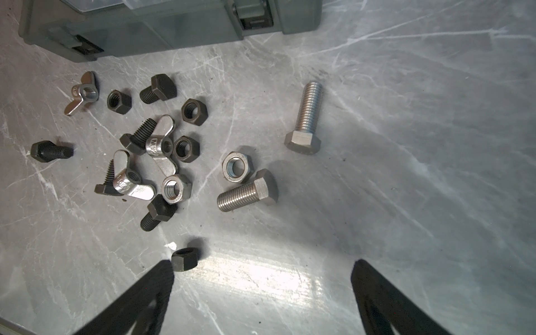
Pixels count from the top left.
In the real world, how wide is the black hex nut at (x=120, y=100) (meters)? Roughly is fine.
I'd put it at 0.03 meters.
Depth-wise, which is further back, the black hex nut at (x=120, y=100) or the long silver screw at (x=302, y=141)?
The black hex nut, by depth.
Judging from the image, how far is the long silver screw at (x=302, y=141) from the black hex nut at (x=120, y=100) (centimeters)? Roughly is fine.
I get 20 centimeters.
